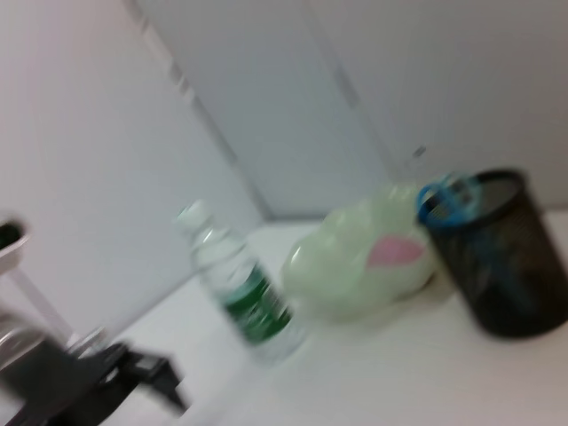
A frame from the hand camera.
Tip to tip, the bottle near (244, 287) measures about one hundred seventy-eight millimetres.
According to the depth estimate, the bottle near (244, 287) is five hundred twelve millimetres from the camera.
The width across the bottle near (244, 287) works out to fifty-eight millimetres.
